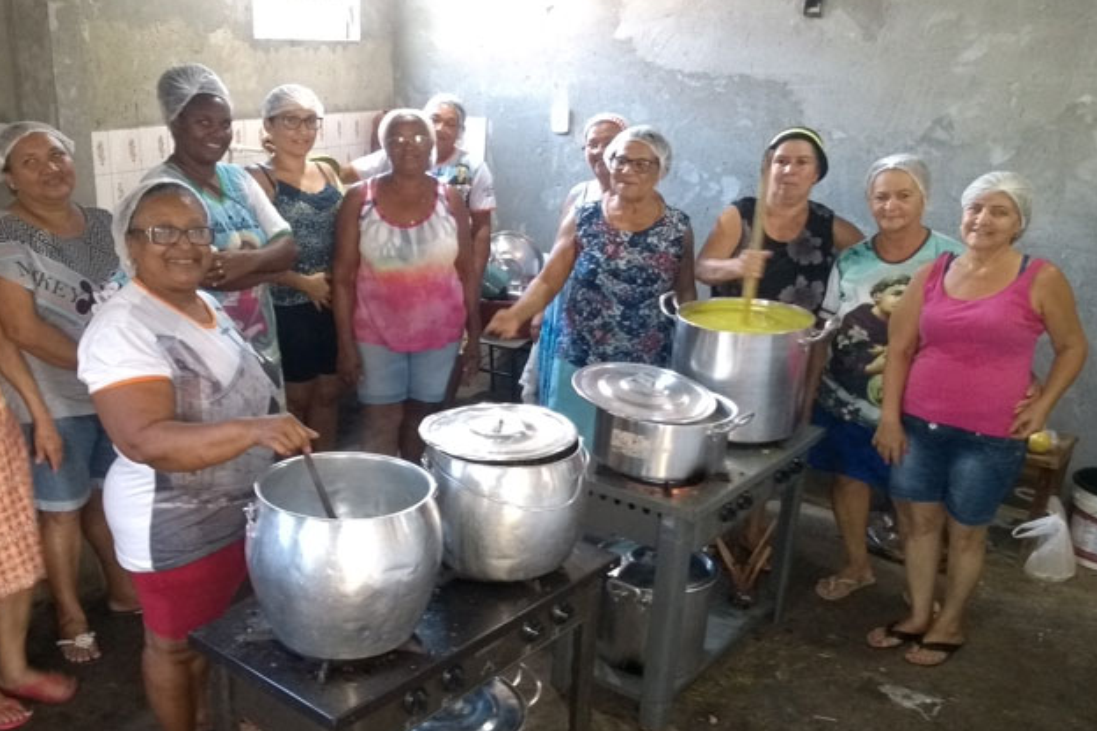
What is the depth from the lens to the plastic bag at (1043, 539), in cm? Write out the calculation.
Edge pixels: (1049, 499), (1074, 575)
True size across the view: about 31.1 cm
Size in the image = sqrt((1074 - 1049)^2 + (575 - 499)^2) = 80 px
Focal length: about 980 px
Distance from the camera = focal length * true size / size in the image = 980 * 31.1 / 80 = 381.0 cm
